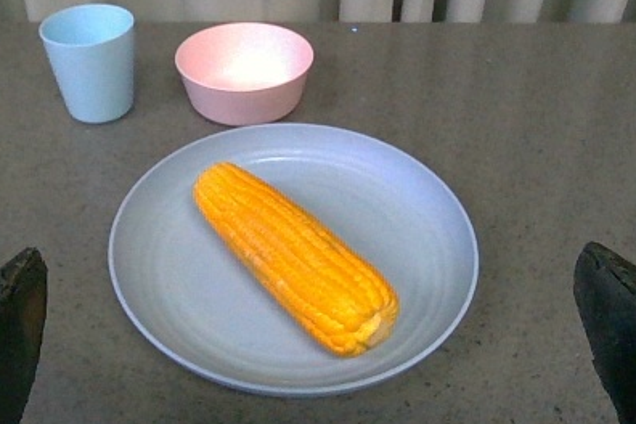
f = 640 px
Q1. Camera distance of the plate?
A) 383 mm
B) 539 mm
A1. A)

Q2. Camera distance of the corn?
A) 337 mm
B) 158 mm
C) 75 mm
D) 35 mm
A2. A)

Q3. Please work out how wide the corn is.
A) 155 mm
B) 48 mm
C) 86 mm
A3. B)

Q4. how long is the corn
A) 150 mm
B) 259 mm
A4. A)

